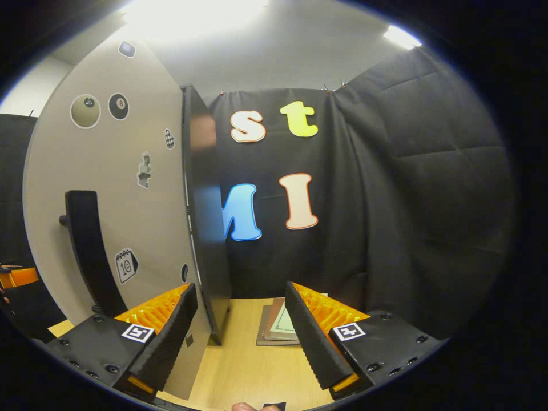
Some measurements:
The spot at [228, 75] appears at a camera distance of 950 mm.
The spot at [237, 164] is farther from the camera than the spot at [240, 343] by 432 mm.
The range from the camera to the spot at [298, 140] is 966 mm.
